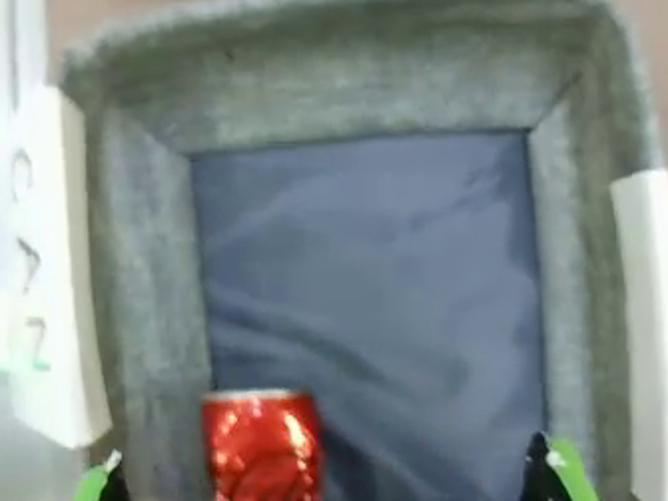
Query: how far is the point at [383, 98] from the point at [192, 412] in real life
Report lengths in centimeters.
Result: 17.2 cm
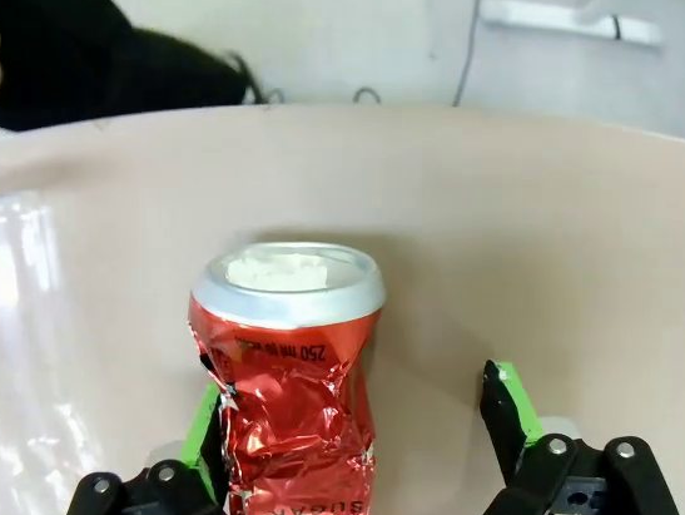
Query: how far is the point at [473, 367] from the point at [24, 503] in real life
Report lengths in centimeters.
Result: 22.5 cm
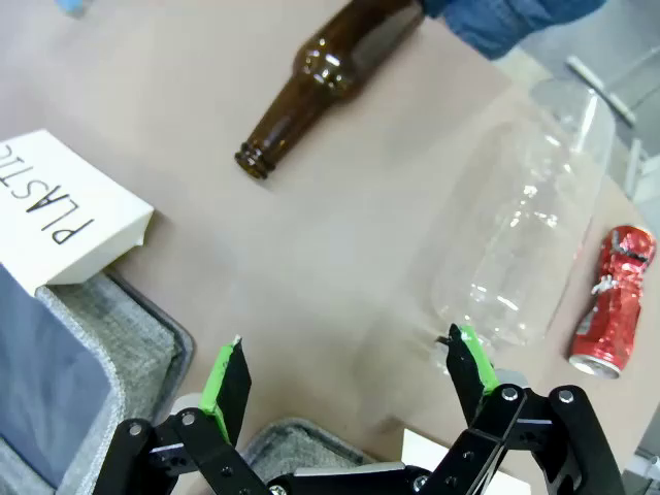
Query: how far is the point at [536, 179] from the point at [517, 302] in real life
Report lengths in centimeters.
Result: 9.9 cm
